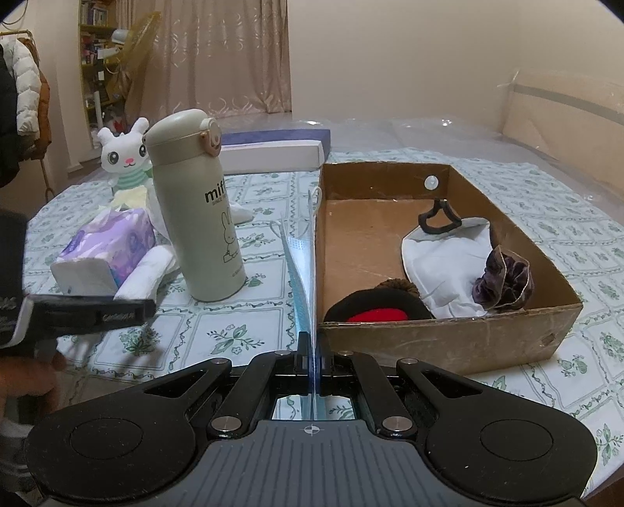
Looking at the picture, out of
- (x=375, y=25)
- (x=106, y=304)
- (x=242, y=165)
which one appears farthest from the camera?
(x=375, y=25)

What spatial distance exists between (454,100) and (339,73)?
2.050ft

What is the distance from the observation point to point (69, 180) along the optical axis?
1323 millimetres

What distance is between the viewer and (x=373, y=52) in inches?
43.33

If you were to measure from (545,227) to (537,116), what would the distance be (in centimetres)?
116.6

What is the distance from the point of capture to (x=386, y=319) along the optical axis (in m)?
0.220

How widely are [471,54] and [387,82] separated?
1.760ft

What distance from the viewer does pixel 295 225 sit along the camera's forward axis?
40.1 cm

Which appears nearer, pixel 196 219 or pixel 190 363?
pixel 190 363

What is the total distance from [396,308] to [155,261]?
26.3 centimetres

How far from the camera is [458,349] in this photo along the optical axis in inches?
6.88

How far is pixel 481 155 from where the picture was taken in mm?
770

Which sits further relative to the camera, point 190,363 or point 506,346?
point 190,363

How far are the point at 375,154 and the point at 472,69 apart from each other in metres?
1.110

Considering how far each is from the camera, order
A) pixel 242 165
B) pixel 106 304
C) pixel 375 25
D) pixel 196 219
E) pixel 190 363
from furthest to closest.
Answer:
pixel 375 25 > pixel 242 165 > pixel 196 219 > pixel 190 363 > pixel 106 304

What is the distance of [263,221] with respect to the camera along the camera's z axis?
1.381 feet

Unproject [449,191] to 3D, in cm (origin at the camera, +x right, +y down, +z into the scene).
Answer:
(22.7, -12.9, 43.1)

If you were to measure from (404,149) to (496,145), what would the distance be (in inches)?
24.18

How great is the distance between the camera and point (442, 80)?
3.819 feet

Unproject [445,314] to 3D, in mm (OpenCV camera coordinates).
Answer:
(116, 39, 234)

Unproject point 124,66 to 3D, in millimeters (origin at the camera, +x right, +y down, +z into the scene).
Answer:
(-1202, -1307, 1247)

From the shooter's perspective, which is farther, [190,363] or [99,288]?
[99,288]

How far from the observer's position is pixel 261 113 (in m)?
1.815
